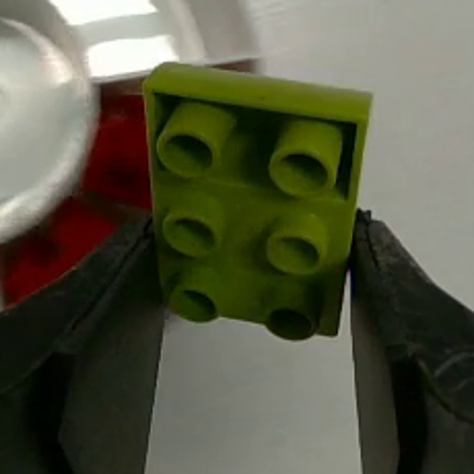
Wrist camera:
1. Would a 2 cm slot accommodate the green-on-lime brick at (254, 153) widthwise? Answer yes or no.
no
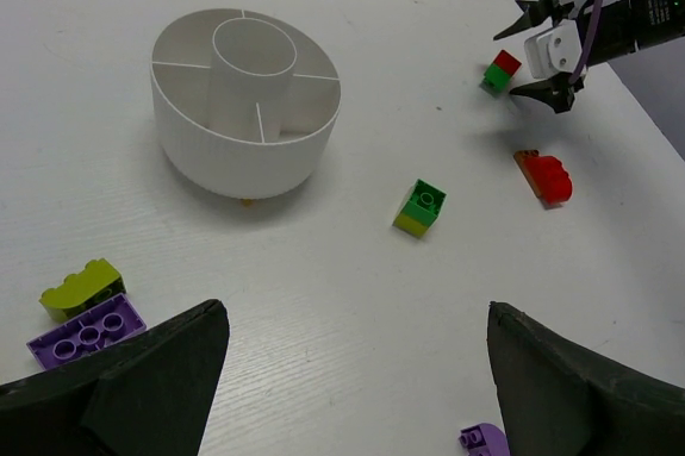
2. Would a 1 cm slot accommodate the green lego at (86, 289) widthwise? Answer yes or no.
no
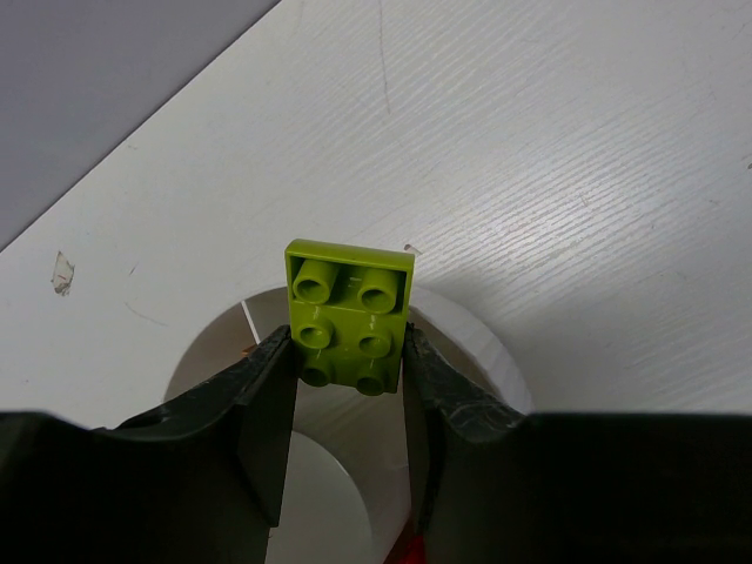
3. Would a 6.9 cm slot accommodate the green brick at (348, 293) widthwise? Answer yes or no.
yes
